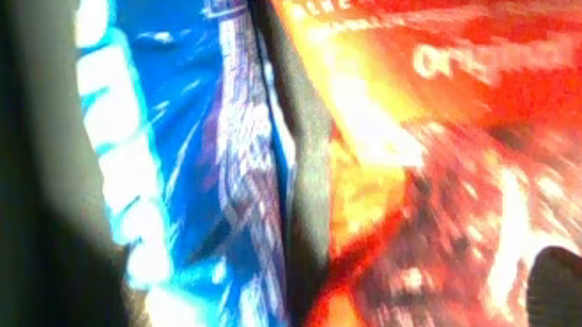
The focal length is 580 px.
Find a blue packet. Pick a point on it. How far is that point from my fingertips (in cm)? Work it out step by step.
Where the fingertips would meet: pixel (244, 295), depth ≈ 9.5 cm
Blue packet: pixel (170, 71), depth ≈ 13.9 cm
Forward = object depth - fingertip depth = 13.9 - 9.5 = 4.4 cm
Right of the fingertips ≈ -1.8 cm
Down from the fingertips ≈ -3.8 cm
Distance = √(forward² + right² + down²) = √(4.4² + (-1.8)² + (-3.8)²) = 6.1 cm
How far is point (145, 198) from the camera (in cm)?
14.2
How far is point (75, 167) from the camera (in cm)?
19.1
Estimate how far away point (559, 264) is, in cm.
8.6
